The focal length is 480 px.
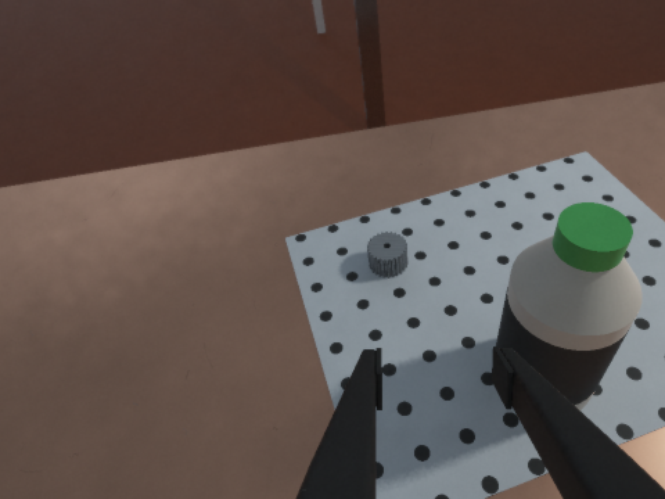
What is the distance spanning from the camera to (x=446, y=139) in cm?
46.8

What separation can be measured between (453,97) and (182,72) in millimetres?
1339

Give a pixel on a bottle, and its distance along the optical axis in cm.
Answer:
(572, 300), 20.5 cm

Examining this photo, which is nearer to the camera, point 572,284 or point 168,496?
point 572,284

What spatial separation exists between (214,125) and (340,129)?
0.542m

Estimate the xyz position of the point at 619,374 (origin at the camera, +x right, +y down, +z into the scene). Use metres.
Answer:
(0.175, 0.077, 0.281)

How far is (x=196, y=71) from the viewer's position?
2418 mm

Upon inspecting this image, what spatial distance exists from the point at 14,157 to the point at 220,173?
2.015 m

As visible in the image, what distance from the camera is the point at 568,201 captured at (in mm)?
385

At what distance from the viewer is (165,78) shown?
2.406 m

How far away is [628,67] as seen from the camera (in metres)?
1.948

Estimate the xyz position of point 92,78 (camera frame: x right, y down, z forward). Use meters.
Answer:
(-1.190, -0.853, 2.505)

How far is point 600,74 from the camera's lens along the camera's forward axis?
1.939 metres

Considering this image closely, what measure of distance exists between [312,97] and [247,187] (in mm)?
1754

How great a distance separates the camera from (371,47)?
1557 millimetres

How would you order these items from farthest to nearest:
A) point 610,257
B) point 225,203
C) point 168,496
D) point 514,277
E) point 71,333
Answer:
1. point 225,203
2. point 71,333
3. point 168,496
4. point 514,277
5. point 610,257

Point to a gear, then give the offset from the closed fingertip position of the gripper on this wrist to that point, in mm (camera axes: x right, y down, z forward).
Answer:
[387,254], offset (7, -33, 196)

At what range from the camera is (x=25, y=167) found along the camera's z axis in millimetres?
2018
